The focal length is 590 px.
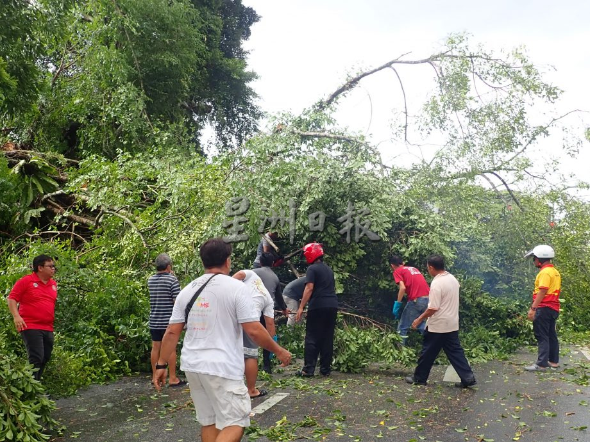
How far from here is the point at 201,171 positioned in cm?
1046

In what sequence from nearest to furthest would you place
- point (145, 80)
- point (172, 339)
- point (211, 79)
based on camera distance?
point (172, 339) < point (145, 80) < point (211, 79)

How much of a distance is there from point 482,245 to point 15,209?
1041 centimetres

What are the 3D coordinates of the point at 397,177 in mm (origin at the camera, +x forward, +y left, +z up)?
(10478, -1829, 780)

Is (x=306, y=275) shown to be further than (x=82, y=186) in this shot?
No

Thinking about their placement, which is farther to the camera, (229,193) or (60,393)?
(229,193)

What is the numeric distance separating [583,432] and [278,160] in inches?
257

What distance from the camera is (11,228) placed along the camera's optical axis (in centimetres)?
1382

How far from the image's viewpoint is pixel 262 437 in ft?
17.1

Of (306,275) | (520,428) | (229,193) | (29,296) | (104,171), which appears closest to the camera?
(520,428)

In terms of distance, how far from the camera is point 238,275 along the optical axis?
6.31m

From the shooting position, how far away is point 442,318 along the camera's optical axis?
7403 millimetres

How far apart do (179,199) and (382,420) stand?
596 centimetres

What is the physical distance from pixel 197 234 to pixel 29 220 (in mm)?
6171

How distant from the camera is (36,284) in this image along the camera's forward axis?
661 cm

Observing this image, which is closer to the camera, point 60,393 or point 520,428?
point 520,428

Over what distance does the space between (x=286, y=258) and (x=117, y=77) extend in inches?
292

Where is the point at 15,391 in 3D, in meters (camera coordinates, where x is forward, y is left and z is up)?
(5.06, 2.38, -1.45)

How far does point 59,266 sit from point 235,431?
6274 mm

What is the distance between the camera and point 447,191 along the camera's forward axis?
1193 centimetres

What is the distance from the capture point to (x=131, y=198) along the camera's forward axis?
448 inches

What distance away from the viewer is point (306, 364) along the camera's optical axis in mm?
8092

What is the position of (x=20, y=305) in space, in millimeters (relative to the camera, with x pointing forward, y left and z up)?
(6503, 2998, -922)
